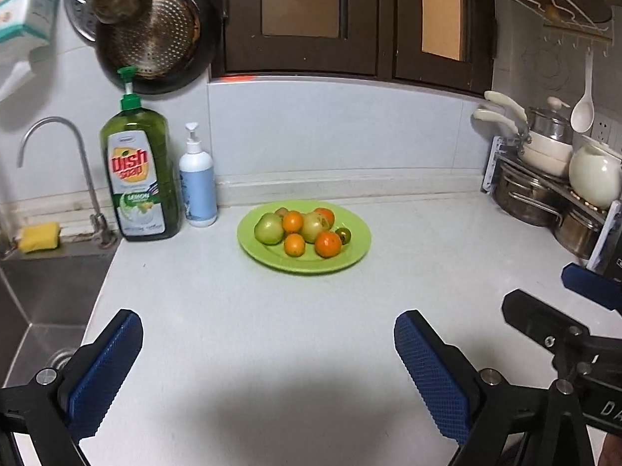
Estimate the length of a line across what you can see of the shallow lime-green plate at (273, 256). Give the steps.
True size ≈ 21.8 cm
Opposite edges: (237, 234), (370, 239)
Size in pixels = √((370 - 237)² + (239 - 234)²) = 133 px
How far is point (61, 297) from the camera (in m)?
0.54
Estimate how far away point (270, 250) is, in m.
0.48
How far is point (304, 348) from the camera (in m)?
0.32
